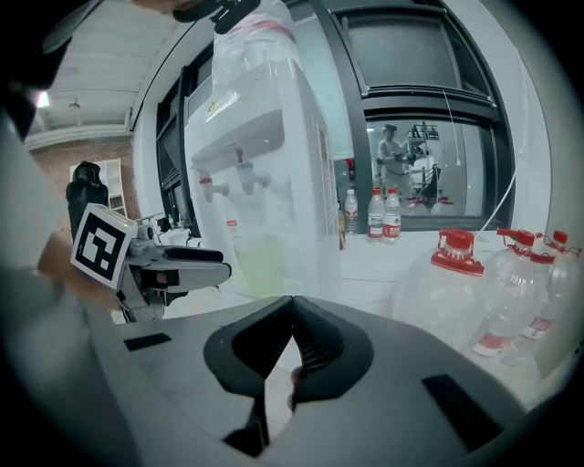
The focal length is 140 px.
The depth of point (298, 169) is 7 inches.
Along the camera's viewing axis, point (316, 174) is 8 inches out.
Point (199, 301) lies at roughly 16 inches from the camera.
